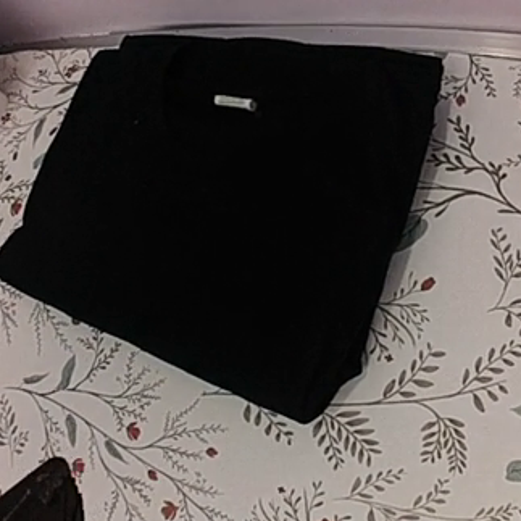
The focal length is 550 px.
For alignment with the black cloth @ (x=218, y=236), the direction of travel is left.
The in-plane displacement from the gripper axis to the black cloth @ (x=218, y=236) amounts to 5.3 cm to the left and 6.7 cm down.
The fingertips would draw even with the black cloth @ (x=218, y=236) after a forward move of 22.9 cm.
